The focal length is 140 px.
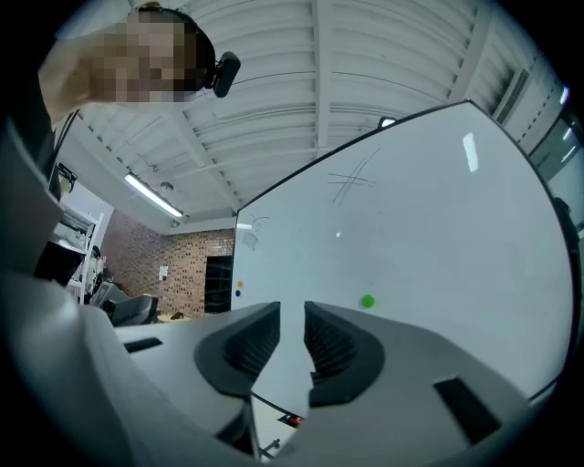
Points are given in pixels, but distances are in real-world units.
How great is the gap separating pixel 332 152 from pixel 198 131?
173.1 cm

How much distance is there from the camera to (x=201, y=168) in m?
1.525

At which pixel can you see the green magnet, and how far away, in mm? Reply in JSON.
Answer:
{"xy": [367, 300], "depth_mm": 267}

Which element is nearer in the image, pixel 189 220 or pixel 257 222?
pixel 257 222

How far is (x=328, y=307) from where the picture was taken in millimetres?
96

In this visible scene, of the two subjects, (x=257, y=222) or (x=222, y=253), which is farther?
(x=222, y=253)

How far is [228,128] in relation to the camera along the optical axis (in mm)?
1271

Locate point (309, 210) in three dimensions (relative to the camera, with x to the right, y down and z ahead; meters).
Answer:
(0.058, -0.071, 0.442)

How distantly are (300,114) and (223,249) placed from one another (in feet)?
8.123

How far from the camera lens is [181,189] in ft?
6.650

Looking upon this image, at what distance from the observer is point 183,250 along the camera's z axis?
256.7cm

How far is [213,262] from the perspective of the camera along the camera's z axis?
5.111ft

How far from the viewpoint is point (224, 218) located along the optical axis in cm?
273.7

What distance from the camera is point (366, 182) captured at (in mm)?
345

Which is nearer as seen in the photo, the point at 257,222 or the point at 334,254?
the point at 334,254

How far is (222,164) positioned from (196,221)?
2.044 m

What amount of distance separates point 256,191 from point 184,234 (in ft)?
6.673

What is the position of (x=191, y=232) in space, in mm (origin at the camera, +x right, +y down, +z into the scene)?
(-2258, 0, 2696)
